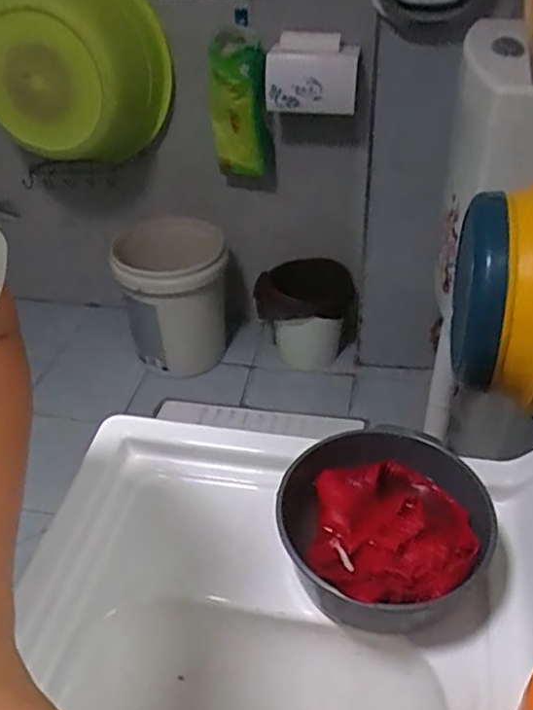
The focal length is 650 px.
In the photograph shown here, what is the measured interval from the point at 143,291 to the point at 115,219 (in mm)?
298

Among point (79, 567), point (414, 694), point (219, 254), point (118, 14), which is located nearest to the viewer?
point (414, 694)

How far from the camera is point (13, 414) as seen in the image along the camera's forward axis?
39.2cm

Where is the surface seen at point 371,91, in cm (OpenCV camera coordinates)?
(21.4, -53.9, 132.4)

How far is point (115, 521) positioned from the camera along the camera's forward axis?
1.901 ft

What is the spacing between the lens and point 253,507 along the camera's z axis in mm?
587

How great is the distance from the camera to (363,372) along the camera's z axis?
74.05 inches

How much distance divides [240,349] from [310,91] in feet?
2.53

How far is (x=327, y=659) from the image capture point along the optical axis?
1.680 ft

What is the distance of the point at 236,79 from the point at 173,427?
108.7 cm

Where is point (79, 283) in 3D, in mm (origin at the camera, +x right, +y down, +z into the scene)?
(-562, -215, 1940)

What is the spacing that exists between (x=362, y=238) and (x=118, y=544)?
3.906ft

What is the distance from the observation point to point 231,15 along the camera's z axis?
55.90 inches

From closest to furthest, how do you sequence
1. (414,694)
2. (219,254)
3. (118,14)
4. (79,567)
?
(414,694)
(79,567)
(118,14)
(219,254)

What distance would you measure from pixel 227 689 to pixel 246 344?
1.41m

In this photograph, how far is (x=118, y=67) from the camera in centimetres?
141.7

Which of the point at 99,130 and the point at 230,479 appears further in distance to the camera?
the point at 99,130

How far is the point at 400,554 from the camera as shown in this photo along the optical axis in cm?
49.7

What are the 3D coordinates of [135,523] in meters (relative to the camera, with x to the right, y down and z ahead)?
(-0.118, 0.152, 0.581)

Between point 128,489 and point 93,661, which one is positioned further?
point 128,489

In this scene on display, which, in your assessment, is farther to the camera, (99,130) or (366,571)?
(99,130)

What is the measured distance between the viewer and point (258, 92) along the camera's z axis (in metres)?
1.45

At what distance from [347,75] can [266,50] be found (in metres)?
0.20
